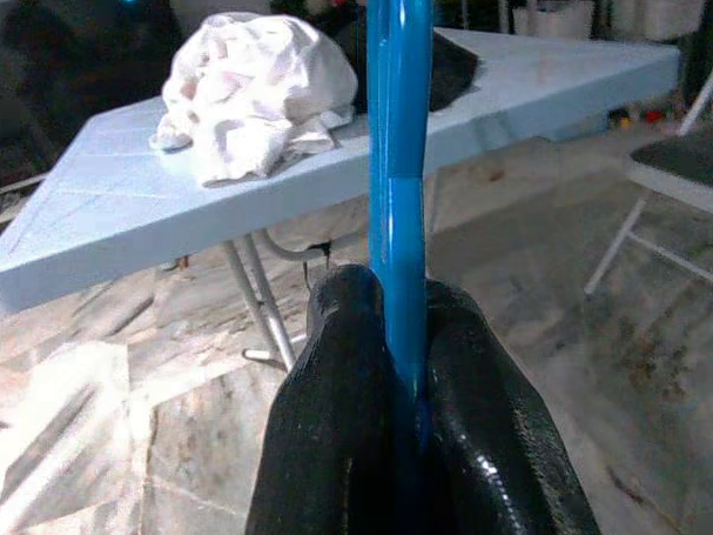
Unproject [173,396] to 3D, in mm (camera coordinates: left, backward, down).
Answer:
(507, -1312, 358)

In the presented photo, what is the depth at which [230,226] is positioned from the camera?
442mm

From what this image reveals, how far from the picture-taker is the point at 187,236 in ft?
1.420

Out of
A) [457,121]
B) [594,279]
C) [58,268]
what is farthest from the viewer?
[594,279]

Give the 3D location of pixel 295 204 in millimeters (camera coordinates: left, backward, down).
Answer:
(58, -452, -60)

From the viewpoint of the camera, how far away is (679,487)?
2.788ft

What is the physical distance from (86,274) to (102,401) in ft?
3.677

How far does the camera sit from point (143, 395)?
4.404 feet

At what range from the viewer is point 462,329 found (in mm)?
72

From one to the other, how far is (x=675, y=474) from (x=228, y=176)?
0.950 meters

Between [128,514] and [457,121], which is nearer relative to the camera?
[457,121]

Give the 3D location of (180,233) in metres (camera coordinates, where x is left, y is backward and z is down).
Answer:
(0.159, -0.429, -0.031)

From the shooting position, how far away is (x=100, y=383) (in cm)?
142.2

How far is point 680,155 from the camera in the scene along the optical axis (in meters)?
0.981

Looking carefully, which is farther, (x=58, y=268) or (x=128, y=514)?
(x=128, y=514)

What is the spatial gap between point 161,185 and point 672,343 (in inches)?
45.29

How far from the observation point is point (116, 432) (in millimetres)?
1252

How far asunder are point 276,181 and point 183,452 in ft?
3.116

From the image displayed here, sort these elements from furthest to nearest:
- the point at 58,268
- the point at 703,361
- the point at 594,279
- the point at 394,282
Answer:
the point at 594,279 → the point at 703,361 → the point at 58,268 → the point at 394,282

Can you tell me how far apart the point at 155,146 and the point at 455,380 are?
619 mm

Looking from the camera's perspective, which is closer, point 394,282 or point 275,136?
point 394,282

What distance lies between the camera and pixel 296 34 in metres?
0.467

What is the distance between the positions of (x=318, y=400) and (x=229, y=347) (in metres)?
1.443
